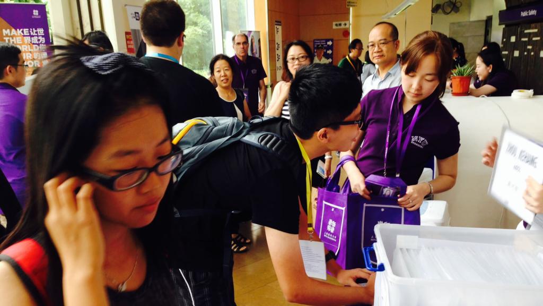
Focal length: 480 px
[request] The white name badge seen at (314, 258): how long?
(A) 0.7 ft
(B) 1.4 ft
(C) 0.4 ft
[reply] C
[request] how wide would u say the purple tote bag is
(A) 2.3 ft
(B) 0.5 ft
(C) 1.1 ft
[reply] C
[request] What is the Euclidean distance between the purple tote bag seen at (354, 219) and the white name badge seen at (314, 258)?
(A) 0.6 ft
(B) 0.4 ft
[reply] A
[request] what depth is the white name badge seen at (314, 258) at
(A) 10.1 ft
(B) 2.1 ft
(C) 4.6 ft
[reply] C
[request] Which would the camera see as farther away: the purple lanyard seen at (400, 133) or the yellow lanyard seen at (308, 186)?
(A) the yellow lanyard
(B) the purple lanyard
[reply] B
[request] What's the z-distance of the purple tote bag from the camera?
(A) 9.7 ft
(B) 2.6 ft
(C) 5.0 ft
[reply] C
